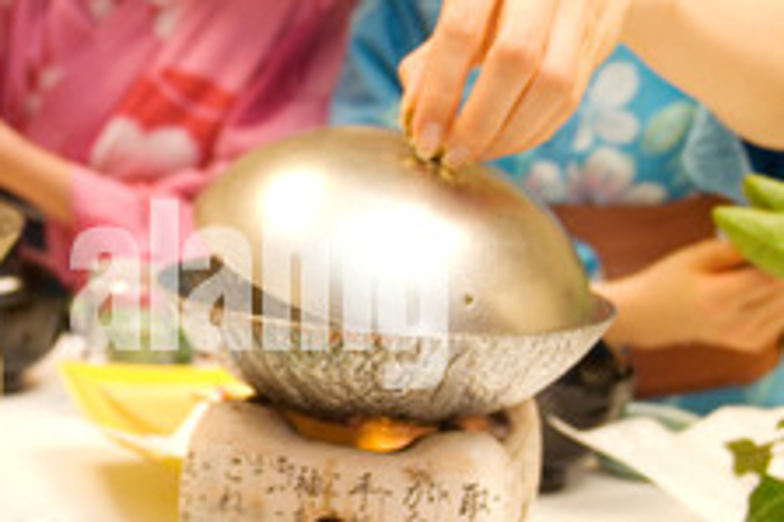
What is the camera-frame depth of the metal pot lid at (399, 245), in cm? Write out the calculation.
Edges: (202, 230), (566, 235)
True size across the line of sight ≈ 15.2 cm
Apparent size = √((566 - 202)² + (235 - 230)²) = 364 px
Focal length ≈ 1370 px
Depth = focal length × true size / apparent size = 1370 × 15.2 / 364 = 57.2 cm
